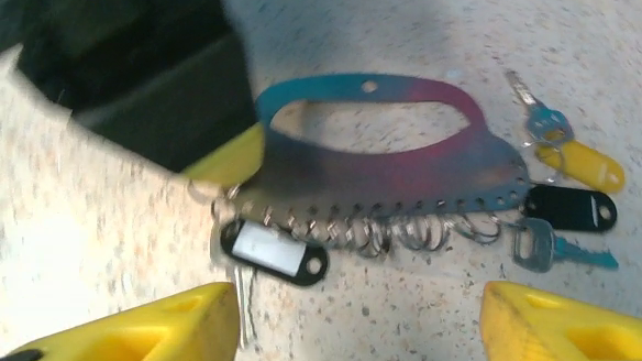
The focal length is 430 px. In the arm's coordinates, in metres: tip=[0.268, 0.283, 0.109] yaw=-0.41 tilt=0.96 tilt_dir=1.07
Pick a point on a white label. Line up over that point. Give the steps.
White label: at (269, 250)
Where the gripper would land: (330, 338)
Offset right in the image ~ -0.028 m
Offset up in the image ~ 0.036 m
Image right, in the arm's axes = (cos(yaw), sin(yaw)) = (cos(-0.41), sin(-0.41)) = (0.917, -0.399)
Image up, in the arm's axes = (-sin(yaw), cos(yaw)) = (0.399, 0.917)
Move = offset right * image right + offset up * image up = -0.028 * (0.917, -0.399) + 0.036 * (0.399, 0.917) = (-0.011, 0.044) m
Target = tip + move = (0.268, 0.283) + (-0.011, 0.044) = (0.257, 0.327) m
Length of the move = sqrt((-0.011)**2 + 0.044**2) = 0.045 m
Lined up before the move (within 0.02 m)? 0.045 >= 0.02, so no
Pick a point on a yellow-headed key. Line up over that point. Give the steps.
Yellow-headed key: at (579, 163)
Where the gripper would land: (330, 338)
Offset right in the image ~ 0.129 m
Offset up in the image ~ 0.084 m
Image right, in the arm's axes = (cos(yaw), sin(yaw)) = (cos(-0.41), sin(-0.41)) = (0.917, -0.399)
Image up, in the arm's axes = (-sin(yaw), cos(yaw)) = (0.399, 0.917)
Move = offset right * image right + offset up * image up = 0.129 * (0.917, -0.399) + 0.084 * (0.399, 0.917) = (0.152, 0.026) m
Target = tip + move = (0.268, 0.283) + (0.152, 0.026) = (0.420, 0.309) m
Length of the move = sqrt(0.152**2 + 0.026**2) = 0.154 m
Lined up before the move (within 0.02 m)? 0.154 >= 0.02, so no
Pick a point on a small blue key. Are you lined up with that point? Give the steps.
Small blue key: at (550, 250)
Where the gripper would land: (330, 338)
Offset right in the image ~ 0.105 m
Offset up in the image ~ 0.039 m
Image right, in the arm's axes = (cos(yaw), sin(yaw)) = (cos(-0.41), sin(-0.41)) = (0.917, -0.399)
Image up, in the arm's axes = (-sin(yaw), cos(yaw)) = (0.399, 0.917)
Move = offset right * image right + offset up * image up = 0.105 * (0.917, -0.399) + 0.039 * (0.399, 0.917) = (0.112, -0.006) m
Target = tip + move = (0.268, 0.283) + (0.112, -0.006) = (0.380, 0.277) m
Length of the move = sqrt(0.112**2 + (-0.006)**2) = 0.112 m
Lined up (within 0.02 m)? 0.112 >= 0.02, so no
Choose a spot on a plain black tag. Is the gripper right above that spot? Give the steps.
Plain black tag: at (571, 206)
Where the gripper would land: (330, 338)
Offset right in the image ~ 0.119 m
Offset up in the image ~ 0.060 m
Image right, in the arm's axes = (cos(yaw), sin(yaw)) = (cos(-0.41), sin(-0.41)) = (0.917, -0.399)
Image up, in the arm's axes = (-sin(yaw), cos(yaw)) = (0.399, 0.917)
Move = offset right * image right + offset up * image up = 0.119 * (0.917, -0.399) + 0.060 * (0.399, 0.917) = (0.133, 0.008) m
Target = tip + move = (0.268, 0.283) + (0.133, 0.008) = (0.401, 0.291) m
Length of the move = sqrt(0.133**2 + 0.008**2) = 0.133 m
Lined up (within 0.02 m)? 0.133 >= 0.02, so no
